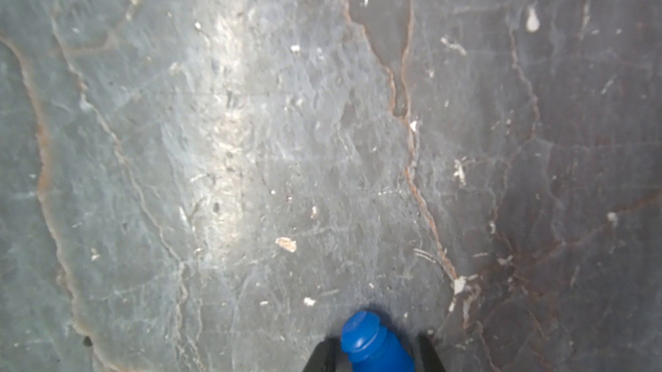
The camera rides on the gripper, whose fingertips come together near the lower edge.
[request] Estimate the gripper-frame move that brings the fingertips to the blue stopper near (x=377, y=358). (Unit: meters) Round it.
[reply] 0.00 m right, 0.01 m up and 0.00 m back from the fingertips.
